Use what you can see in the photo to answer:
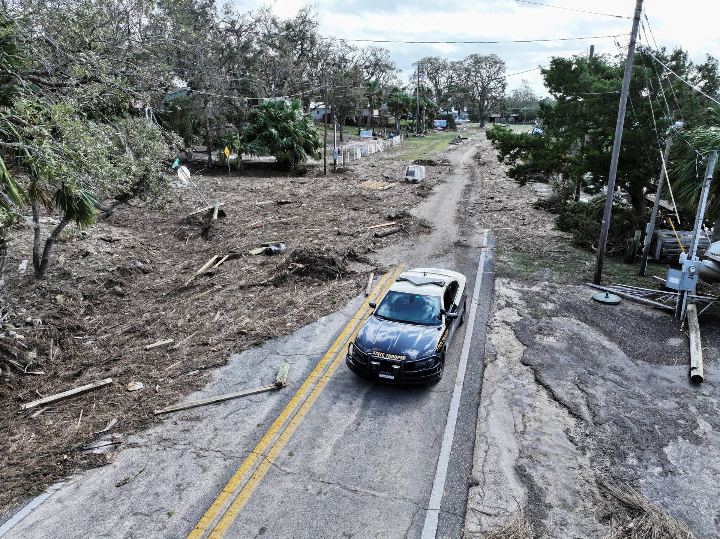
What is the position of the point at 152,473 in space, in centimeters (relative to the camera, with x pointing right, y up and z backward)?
(-289, -285, -621)

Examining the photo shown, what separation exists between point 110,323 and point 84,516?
6.83m

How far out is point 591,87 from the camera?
1634cm

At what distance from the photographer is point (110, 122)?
12.1 meters

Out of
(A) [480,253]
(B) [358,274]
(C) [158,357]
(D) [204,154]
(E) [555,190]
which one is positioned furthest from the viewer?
(D) [204,154]

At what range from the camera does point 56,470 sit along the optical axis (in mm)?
6273

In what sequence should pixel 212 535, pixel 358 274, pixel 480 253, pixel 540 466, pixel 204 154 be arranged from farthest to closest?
1. pixel 204 154
2. pixel 480 253
3. pixel 358 274
4. pixel 540 466
5. pixel 212 535

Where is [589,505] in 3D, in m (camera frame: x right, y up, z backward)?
(2.95, -3.04, -5.75)

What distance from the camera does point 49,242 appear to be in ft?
42.0

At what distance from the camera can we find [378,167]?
38094 mm

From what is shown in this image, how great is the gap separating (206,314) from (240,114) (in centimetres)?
3399

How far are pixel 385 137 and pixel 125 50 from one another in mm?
54951

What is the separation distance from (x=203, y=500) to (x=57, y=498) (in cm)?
190

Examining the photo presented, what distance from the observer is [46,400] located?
7.91m

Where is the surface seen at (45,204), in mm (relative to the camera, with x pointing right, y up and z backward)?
(-7303, 1509, -10352)

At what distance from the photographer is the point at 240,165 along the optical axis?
36312 mm

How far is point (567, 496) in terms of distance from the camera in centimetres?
588

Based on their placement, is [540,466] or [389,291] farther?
[389,291]

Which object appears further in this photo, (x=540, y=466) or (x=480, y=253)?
(x=480, y=253)

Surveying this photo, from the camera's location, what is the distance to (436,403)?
25.9ft

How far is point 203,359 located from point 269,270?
541cm

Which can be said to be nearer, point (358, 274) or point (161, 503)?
point (161, 503)

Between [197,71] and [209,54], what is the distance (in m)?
1.77
